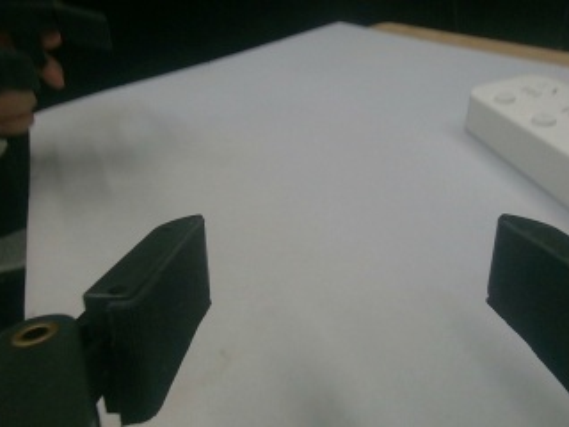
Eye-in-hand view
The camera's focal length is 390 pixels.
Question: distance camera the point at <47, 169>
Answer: 37.4 cm

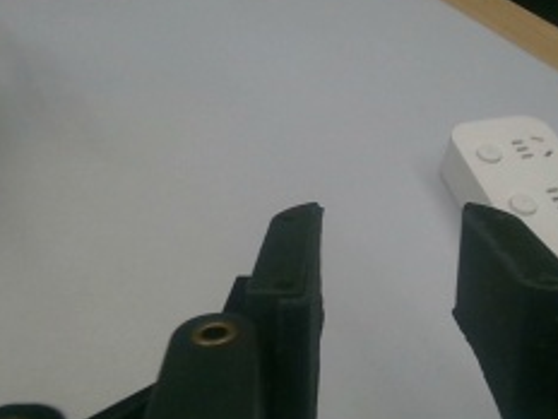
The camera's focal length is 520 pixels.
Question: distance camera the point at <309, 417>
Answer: 7.7 cm

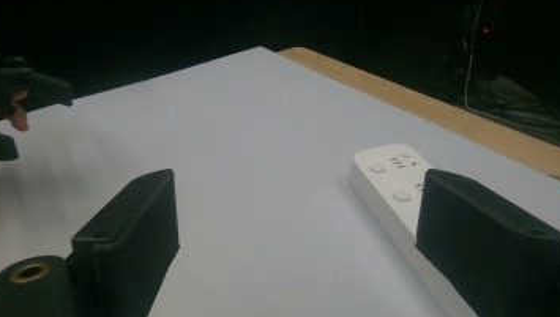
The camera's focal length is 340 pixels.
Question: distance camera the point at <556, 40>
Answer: 136.7 cm

